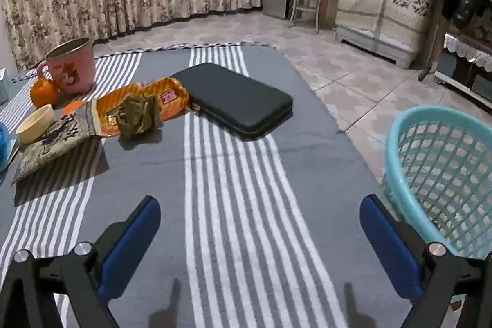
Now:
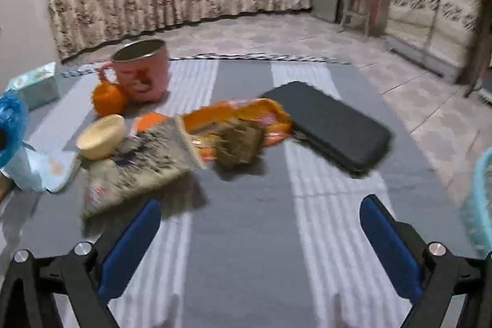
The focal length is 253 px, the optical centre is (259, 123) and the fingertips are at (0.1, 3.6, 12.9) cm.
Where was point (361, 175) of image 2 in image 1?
[255, 138]
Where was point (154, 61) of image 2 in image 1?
[79, 55]
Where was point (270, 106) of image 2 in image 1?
[172, 83]
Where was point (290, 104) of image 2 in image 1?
[193, 81]
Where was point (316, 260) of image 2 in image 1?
[195, 215]
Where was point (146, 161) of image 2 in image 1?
[61, 136]
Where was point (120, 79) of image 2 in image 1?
[52, 74]
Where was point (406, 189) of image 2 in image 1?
[305, 150]
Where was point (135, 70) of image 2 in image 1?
[63, 65]
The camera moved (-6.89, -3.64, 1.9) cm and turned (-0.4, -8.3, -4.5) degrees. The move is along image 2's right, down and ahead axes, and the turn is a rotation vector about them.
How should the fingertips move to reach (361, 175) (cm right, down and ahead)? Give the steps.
Same point in image 1: (255, 138)
Lens distortion: too large to triangulate
Estimated depth ≈ 22.9 cm
Right of the camera ≈ 10.0 cm
Down from the camera ≈ 5.1 cm
Offset = (right, down, depth) - fingertips = (10.0, 5.1, 22.9) - (0.1, 3.6, 12.9) = (9.9, 1.5, 10.0) cm
Between the fingers? no
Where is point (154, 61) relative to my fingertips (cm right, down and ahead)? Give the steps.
Same point in image 1: (79, 55)
Lens distortion: too large to triangulate
Estimated depth ≈ 29.6 cm
Right of the camera ≈ -13.4 cm
Down from the camera ≈ -8.0 cm
Offset = (right, down, depth) - fingertips = (-13.4, -8.0, 29.6) - (0.1, 3.6, 12.9) = (-13.5, -11.6, 16.7) cm
Between the fingers? no
